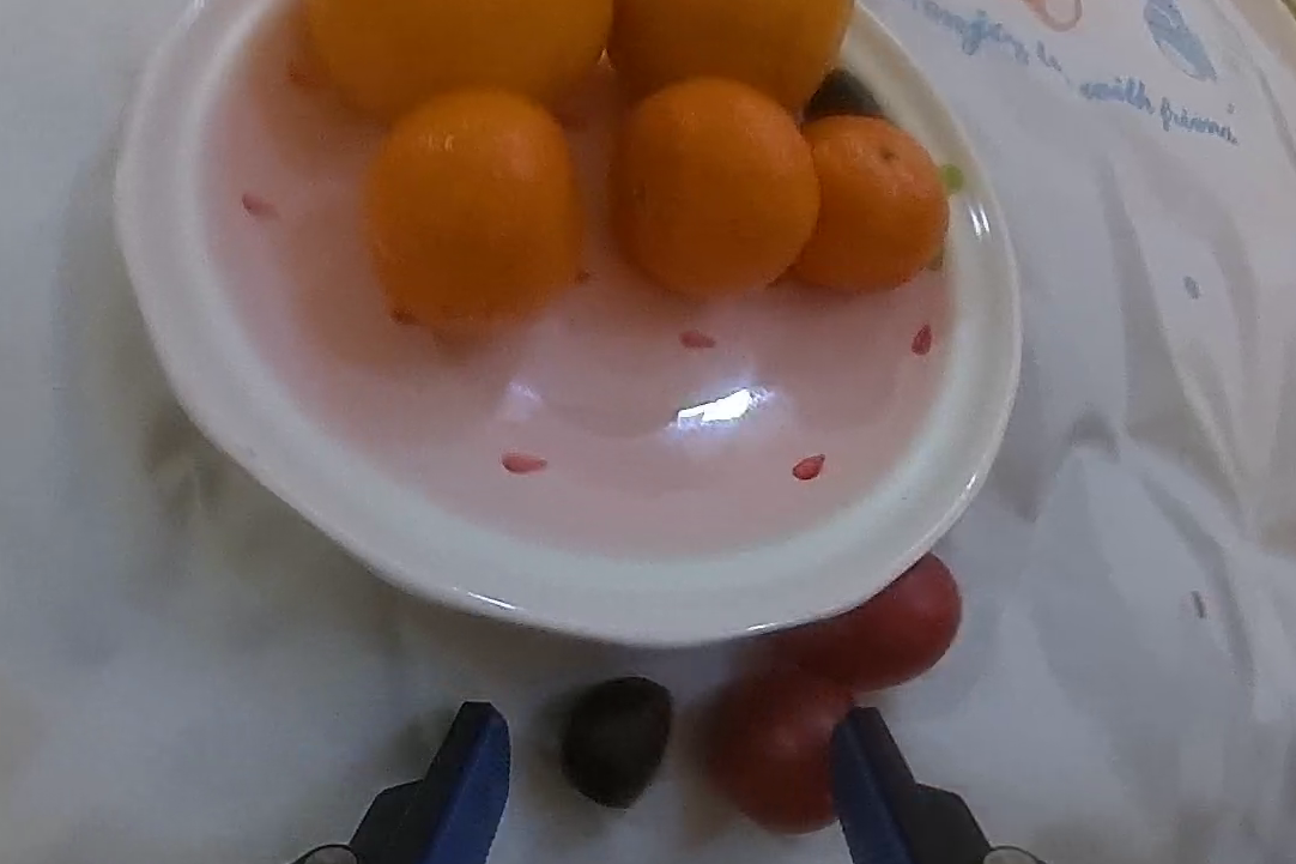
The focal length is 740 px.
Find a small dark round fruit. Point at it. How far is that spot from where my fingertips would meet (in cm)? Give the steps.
Where the fingertips would meet: at (664, 729), depth ~ 13.1 cm
Small dark round fruit: at (618, 721), depth ~ 11.9 cm
Forward = object depth - fingertip depth = 11.9 - 13.1 = -1.2 cm
Right of the fingertips ~ -0.8 cm
Down from the fingertips ~ -0.4 cm
Straight-line distance = sqrt(forward**2 + right**2 + down**2) = sqrt((-1.2)**2 + (-0.8)**2 + (-0.4)**2) = 1.5 cm
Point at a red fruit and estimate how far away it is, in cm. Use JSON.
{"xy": [891, 635], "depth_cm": 13.7}
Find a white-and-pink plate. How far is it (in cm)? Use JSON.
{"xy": [639, 467], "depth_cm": 14.0}
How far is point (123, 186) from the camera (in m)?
0.086
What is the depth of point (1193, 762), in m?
0.176
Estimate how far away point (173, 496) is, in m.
0.102
